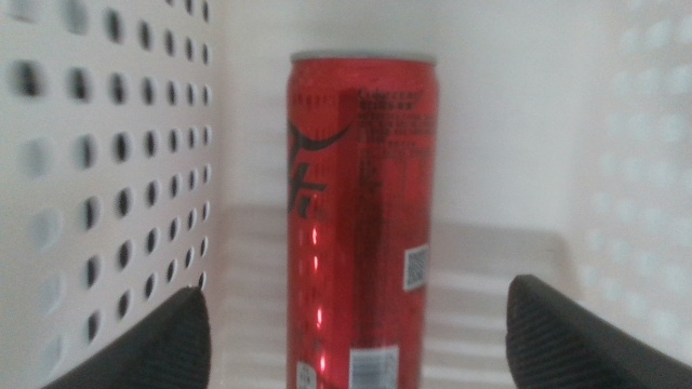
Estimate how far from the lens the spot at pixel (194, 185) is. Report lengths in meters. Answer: The camera is separated from the spot at pixel (194, 185) by 0.185 meters.
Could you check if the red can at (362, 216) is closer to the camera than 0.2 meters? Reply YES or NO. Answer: YES
